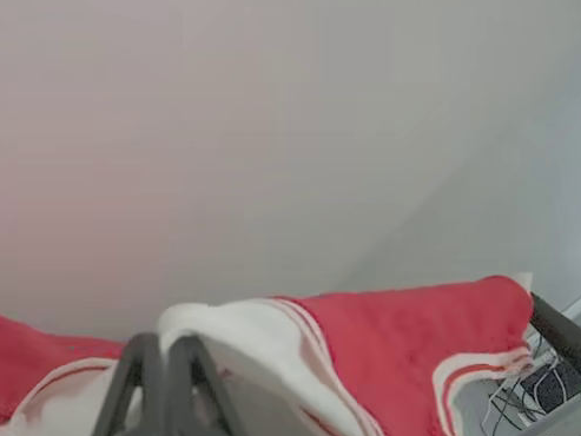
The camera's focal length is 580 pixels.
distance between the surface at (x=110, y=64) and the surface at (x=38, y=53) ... 4.6 cm.
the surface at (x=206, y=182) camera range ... 46.5 cm.
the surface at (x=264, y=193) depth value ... 51.1 cm.
